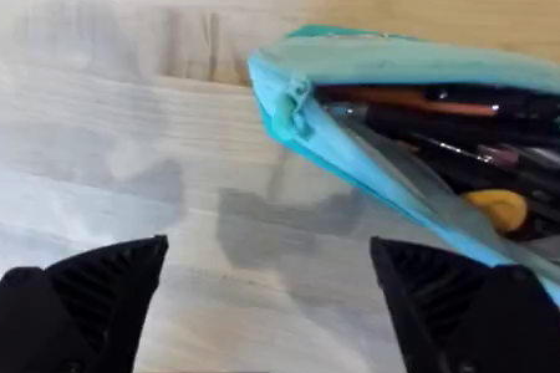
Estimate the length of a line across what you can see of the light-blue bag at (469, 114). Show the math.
Actual size ≈ 8.7 cm
Opposite edges: (428, 229), (493, 49)
Size in the image = √((493 - 428)² + (229 - 49)²) = 191 px
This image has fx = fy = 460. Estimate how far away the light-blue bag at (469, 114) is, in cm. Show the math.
Distance from the camera = focal length · actual size / size in the image = 460 · 8.7 / 191 = 21.0 cm
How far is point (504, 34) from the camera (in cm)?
27.2
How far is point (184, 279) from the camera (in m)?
0.348
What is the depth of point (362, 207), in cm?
30.7
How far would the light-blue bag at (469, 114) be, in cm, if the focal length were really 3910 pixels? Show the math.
Distance from the camera = focal length · actual size / size in the image = 3910 · 8.7 / 191 = 178.1 cm
